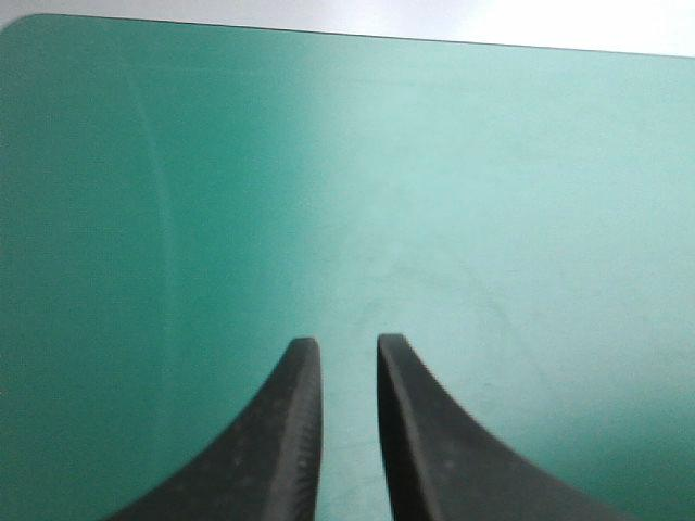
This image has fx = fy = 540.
### How much is the distance from the spot at pixel column 125, row 92 to the spot at pixel column 605, row 431 (cm)? Digits only.
41.4

### What's the depth of the spot at pixel column 605, row 431 in this frame (cm)? Digits only.
33.2

### At what distance from the camera does the spot at pixel column 24, row 161 appear (cm)? Digits only.
38.6

### If I'm looking through this camera, how far away is the spot at pixel column 478, row 204 (cm)? Digits only.
40.2

### Is the camera closer to the spot at pixel column 632, row 141 than to the spot at pixel column 677, row 361? Answer yes or no.
no

### What distance is the spot at pixel column 125, row 92 from the camera at (cm)? Digits only.
42.4

### How far is the spot at pixel column 24, row 161 located from the spot at pixel column 478, row 204 (cm)? Digits only.
32.9

